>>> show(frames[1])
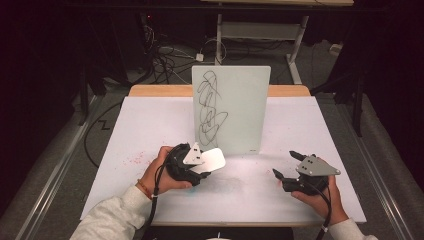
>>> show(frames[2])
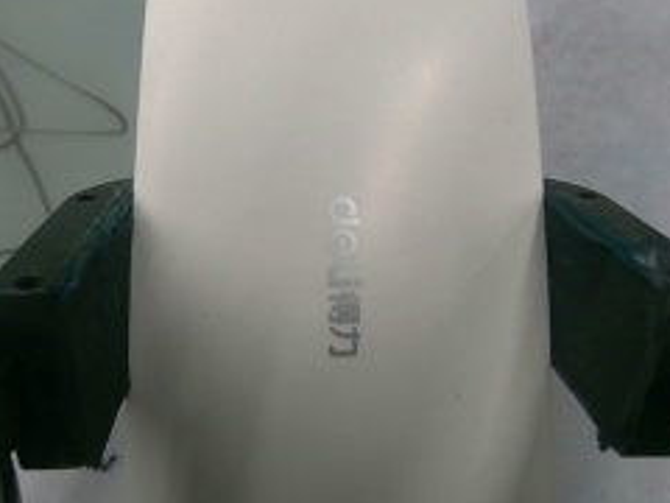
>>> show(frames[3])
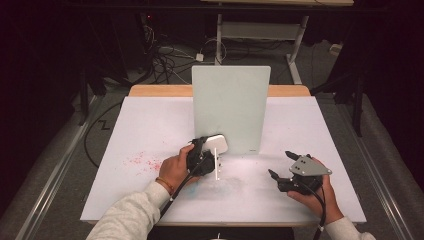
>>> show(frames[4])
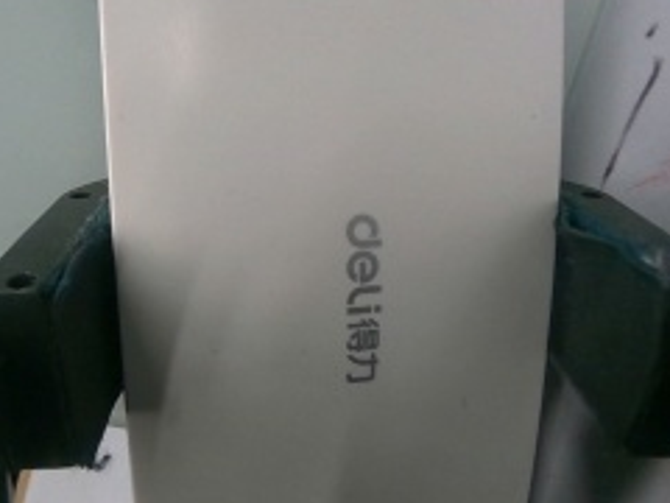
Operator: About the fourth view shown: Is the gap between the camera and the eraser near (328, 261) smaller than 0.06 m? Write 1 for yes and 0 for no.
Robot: 0
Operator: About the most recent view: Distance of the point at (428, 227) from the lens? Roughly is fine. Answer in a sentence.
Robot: The range from the camera to the point at (428, 227) is 0.08 m.
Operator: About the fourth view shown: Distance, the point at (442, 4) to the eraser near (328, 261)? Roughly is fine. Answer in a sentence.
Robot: The real-world distance between the point at (442, 4) and the eraser near (328, 261) is approximately 0.04 m.
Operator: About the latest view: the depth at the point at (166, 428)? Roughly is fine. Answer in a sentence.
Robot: Seen from the camera, the point at (166, 428) lies at a depth of 0.09 m.
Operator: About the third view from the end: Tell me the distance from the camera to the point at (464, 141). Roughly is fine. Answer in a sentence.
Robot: The distance from the camera to the point at (464, 141) comes out to 0.10 m.
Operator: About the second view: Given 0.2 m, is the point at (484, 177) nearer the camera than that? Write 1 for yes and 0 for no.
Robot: 1
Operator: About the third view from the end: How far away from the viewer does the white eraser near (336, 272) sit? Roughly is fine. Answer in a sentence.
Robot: The z-distance from the camera to the white eraser near (336, 272) is 0.09 m.
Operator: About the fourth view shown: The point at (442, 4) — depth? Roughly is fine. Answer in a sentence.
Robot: Judging by eye, the point at (442, 4) is 0.08 m from the camera.
